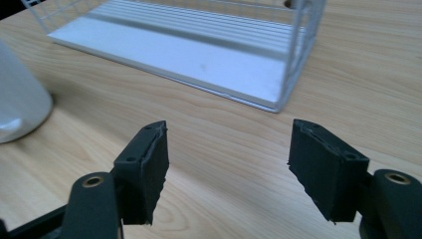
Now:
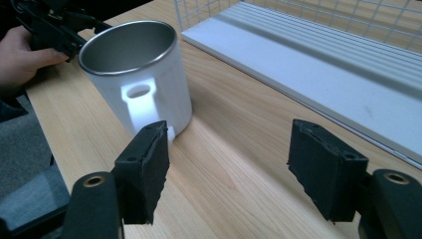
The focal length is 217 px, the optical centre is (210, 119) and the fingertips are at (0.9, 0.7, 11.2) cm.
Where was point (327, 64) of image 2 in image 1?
[179, 38]
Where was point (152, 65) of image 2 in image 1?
out of view
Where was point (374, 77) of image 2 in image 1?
[213, 40]
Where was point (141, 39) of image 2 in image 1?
out of view
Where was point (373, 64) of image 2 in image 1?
[214, 31]
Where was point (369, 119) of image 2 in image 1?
[203, 73]
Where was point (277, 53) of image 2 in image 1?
[138, 37]
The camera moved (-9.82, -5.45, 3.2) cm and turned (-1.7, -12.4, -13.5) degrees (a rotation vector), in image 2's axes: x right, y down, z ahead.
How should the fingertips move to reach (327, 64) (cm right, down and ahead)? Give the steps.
In image 1: (179, 38)
Lens distortion: small
Corrected for the turn = (179, 38) rotated by (1.7, 12.4, 13.5) degrees = (246, 31)
Disparity in x = 246 - 327 = -81 px
Pixels from centre = 246 - 210 = 36 px
Depth = (focal length * move right - pixels from centre * move ahead) / disparity = (217 * (-9.82) - 36 * 3.2) / (-81) = (-2130.94 - 115.2) / (-81) = -2246.14 / (-81) = 27.7 cm
Right of the camera ≈ 15.1 cm
Down from the camera ≈ -7.1 cm
From the fingertips = (right, down, depth) - fingertips = (15.1, -7.1, 27.7) - (0.9, 0.7, 11.2) = (14.2, -7.8, 16.5) cm
Between the fingers? no
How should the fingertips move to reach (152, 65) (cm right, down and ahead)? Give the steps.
In image 1: out of view, so can't triangulate
Depth ≈ 16.8 cm
Right of the camera = (x - centre x) * depth / focal length = (152 - 210) * 16.8 / 217 = -4.5 cm
Down from the camera = (y - centre y) * depth / focal length = (65 - 119) * 16.8 / 217 = -4.2 cm
From the fingertips = (right, down, depth) - fingertips = (-4.5, -4.2, 16.8) - (0.9, 0.7, 11.2) = (-5.4, -4.9, 5.6) cm
Between the fingers? no
